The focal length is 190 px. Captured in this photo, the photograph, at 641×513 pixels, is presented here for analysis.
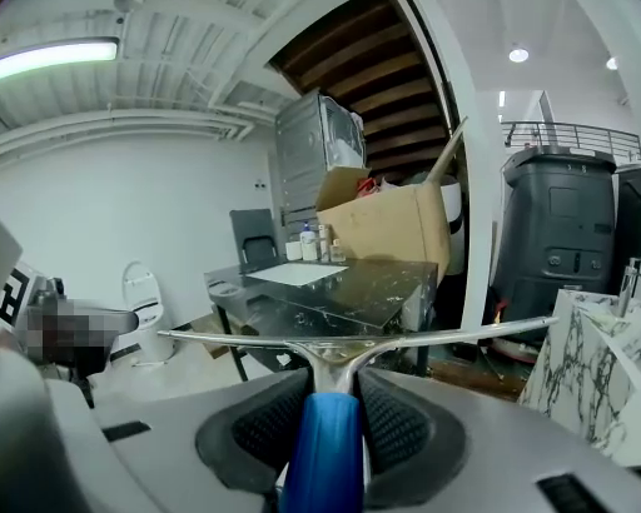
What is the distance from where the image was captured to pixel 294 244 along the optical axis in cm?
104.3

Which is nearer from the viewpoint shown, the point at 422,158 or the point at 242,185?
the point at 422,158

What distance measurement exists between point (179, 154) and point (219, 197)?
80.0 cm

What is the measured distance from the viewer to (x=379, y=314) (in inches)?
12.30

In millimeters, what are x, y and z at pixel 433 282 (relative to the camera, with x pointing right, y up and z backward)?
(385, -82, -577)

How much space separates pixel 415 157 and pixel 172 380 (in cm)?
361.2

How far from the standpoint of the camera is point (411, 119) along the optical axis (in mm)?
1720

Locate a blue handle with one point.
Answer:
(323, 466)

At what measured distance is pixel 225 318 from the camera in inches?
39.54

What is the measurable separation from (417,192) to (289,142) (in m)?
1.180

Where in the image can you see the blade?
(342, 343)

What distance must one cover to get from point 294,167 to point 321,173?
0.273 metres

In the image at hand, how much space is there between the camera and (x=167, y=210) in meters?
2.011

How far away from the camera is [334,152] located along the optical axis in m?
1.268

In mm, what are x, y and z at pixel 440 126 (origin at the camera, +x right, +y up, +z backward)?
(1312, 1500, -1712)

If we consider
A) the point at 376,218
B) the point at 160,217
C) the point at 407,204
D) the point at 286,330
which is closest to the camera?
the point at 286,330

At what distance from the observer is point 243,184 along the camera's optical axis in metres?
2.779

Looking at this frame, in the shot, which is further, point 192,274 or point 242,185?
point 242,185

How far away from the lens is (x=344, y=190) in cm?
109.8
